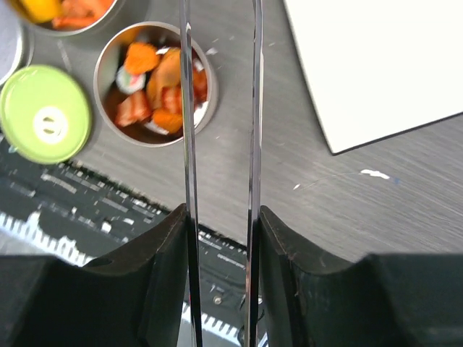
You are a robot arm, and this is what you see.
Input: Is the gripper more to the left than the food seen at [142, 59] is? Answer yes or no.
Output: No.
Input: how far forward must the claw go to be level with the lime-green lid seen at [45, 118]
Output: 19.1 cm.
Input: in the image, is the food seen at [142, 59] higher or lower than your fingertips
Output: Higher.
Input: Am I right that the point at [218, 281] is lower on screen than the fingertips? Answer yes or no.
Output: Yes.
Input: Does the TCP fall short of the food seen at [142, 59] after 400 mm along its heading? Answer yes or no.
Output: No.
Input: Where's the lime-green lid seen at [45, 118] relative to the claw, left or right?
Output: Left.
